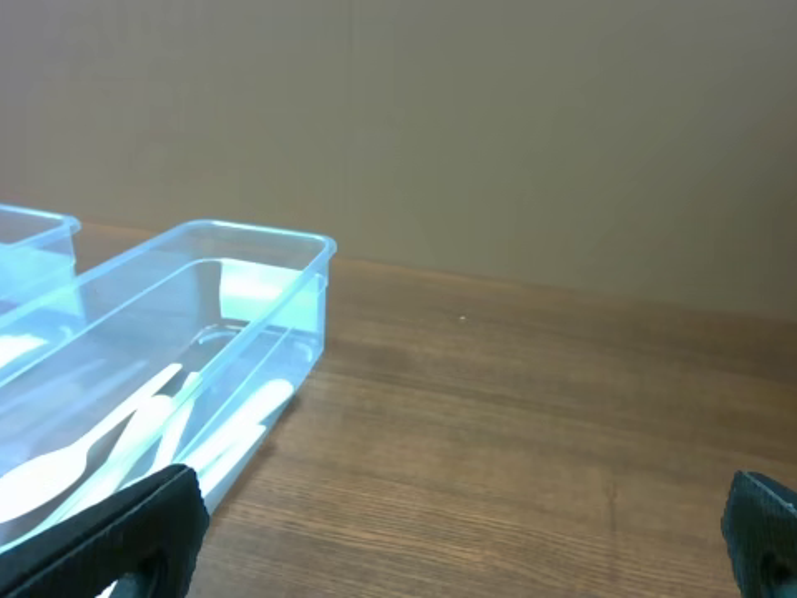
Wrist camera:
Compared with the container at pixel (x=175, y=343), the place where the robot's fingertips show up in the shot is lower.
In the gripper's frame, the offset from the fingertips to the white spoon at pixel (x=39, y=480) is 0.250 m to the left, 0.157 m down and 0.166 m forward.
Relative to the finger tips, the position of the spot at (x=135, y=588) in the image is lower.
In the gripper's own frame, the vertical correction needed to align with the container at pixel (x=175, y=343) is 0.153 m down.
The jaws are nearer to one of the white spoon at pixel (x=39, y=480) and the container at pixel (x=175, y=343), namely the white spoon.
